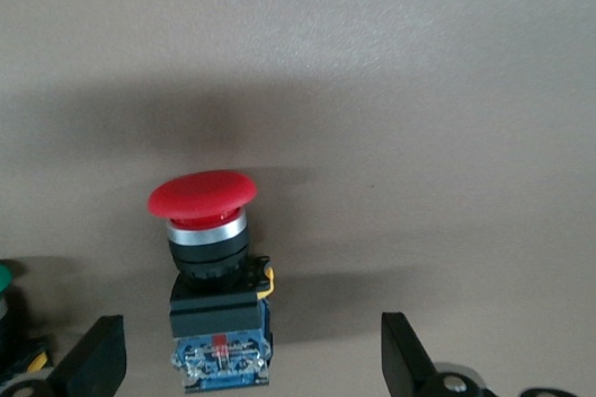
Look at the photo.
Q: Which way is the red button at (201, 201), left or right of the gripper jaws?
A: left
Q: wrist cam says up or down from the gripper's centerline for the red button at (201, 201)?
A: up
